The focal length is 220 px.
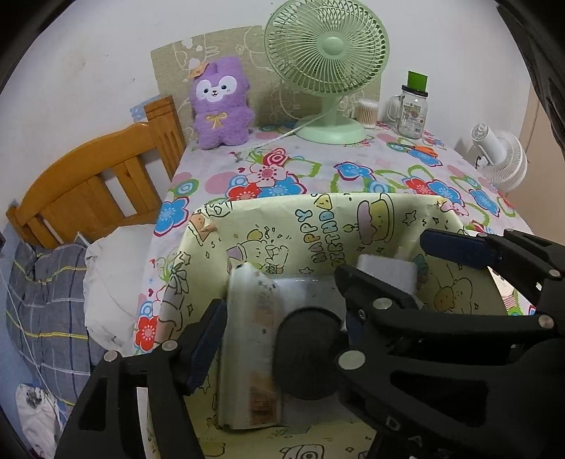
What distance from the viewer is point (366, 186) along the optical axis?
0.29 m

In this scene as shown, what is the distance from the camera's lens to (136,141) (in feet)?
1.34

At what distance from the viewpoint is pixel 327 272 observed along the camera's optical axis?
19.0 centimetres

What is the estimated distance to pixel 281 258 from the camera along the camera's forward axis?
0.17 m

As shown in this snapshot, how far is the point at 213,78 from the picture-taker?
343 millimetres

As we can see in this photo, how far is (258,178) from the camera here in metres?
0.34

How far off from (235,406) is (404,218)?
179 millimetres

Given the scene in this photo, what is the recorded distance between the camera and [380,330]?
0.07 m

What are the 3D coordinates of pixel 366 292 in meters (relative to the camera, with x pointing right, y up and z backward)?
(0.035, -0.020, -0.088)

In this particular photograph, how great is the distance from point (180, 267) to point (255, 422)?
0.362 feet

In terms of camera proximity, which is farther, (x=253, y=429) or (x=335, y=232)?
(x=335, y=232)

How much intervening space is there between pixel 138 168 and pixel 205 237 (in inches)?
20.70

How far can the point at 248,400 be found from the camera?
0.12m

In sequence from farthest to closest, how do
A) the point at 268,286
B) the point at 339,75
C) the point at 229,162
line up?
the point at 229,162 > the point at 339,75 > the point at 268,286

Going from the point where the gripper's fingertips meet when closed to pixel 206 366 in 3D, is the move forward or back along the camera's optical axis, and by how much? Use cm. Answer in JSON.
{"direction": "back", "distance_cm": 5.6}

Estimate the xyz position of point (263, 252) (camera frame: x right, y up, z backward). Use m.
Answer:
(-0.016, -0.005, -0.169)

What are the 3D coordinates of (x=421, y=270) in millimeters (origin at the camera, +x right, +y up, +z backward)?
(120, -21, -163)

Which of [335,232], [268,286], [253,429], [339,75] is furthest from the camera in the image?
[339,75]

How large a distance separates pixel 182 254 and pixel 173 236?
17.5 centimetres

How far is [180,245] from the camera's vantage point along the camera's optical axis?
120 millimetres

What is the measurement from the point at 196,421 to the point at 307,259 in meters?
0.14

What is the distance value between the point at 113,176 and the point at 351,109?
0.72m

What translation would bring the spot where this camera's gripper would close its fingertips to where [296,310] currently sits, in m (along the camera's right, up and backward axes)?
(0.010, -0.018, -0.043)

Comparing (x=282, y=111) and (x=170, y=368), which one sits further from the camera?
(x=282, y=111)

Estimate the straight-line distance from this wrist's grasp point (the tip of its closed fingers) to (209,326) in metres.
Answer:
0.06

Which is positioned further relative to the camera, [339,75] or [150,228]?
[150,228]

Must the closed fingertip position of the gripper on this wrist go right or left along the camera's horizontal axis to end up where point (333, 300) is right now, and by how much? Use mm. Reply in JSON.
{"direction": "right", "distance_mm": 44}
